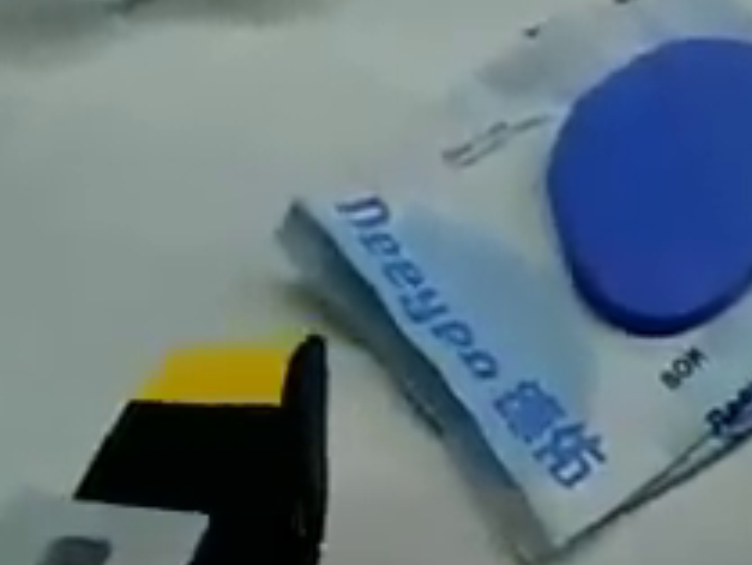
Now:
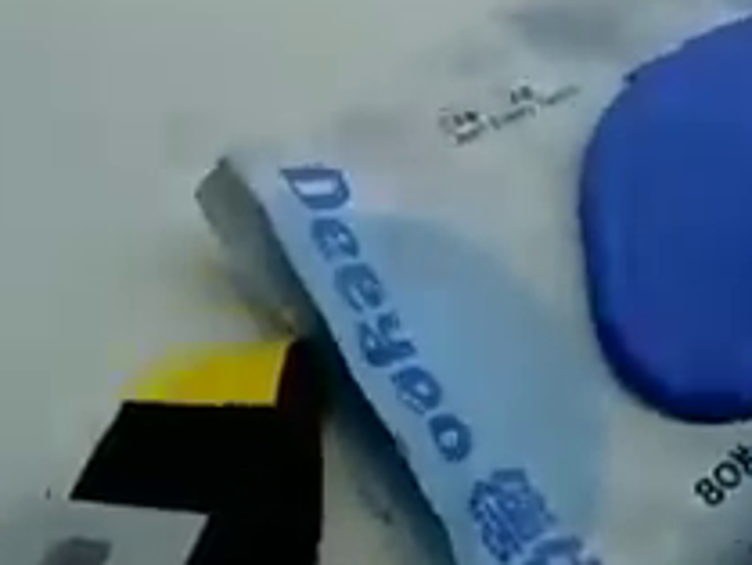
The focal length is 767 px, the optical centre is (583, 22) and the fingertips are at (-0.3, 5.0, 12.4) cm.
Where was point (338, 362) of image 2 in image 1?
[388, 325]
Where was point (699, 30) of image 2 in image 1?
[623, 62]
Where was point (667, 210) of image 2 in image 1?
[619, 191]
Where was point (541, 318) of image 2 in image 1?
[534, 277]
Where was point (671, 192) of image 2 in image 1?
[620, 178]
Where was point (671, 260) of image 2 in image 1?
[627, 225]
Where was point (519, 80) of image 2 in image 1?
[495, 118]
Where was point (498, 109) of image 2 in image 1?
[484, 141]
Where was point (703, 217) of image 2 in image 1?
[642, 194]
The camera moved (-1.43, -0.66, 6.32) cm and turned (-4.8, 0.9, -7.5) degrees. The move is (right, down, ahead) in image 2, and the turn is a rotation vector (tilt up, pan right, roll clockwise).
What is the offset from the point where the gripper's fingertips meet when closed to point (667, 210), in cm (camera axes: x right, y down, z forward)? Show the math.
Match in image 1: (619, 191)
Lens distortion: small
With the camera's turn undone = (619, 191) rotated by (4.8, -0.9, 7.5) degrees = (589, 127)
Shift in y = 127 - 210 = -83 px
Pixels from centre = 127 - 22 = 105 px
Depth = (focal length * move down - pixels from centre * move ahead) / shift = (767 * (-0.66) - 105 * 6.32) / (-83) = (-506.22 - 663.6) / (-83) = -1169.82 / (-83) = 14.1 cm
Right of the camera ≈ 1.6 cm
Down from the camera ≈ 3.6 cm
Offset = (right, down, depth) - fingertips = (1.6, 3.6, 14.1) - (-0.3, 5.0, 12.4) = (1.9, -1.4, 1.7) cm
If I closed now, would that point be between the fingertips? no
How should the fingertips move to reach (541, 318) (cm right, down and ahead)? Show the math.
Match in image 1: (534, 277)
Lens distortion: large, but it mostly cancels out here
With the camera's turn undone = (534, 277) rotated by (4.8, -0.9, 7.5) degrees = (495, 199)
Shift in y = 199 - 318 = -119 px
Pixels from centre = 199 - 22 = 177 px
Depth = (focal length * move down - pixels from centre * move ahead) / shift = (767 * (-0.66) - 177 * 6.32) / (-119) = (-506.22 - 1118.64) / (-119) = -1624.86 / (-119) = 13.7 cm
Right of the camera ≈ -0.8 cm
Down from the camera ≈ 5.6 cm
Offset = (right, down, depth) - fingertips = (-0.8, 5.6, 13.7) - (-0.3, 5.0, 12.4) = (-0.5, 0.6, 1.3) cm
If I closed now, would that point be between the fingertips? maybe
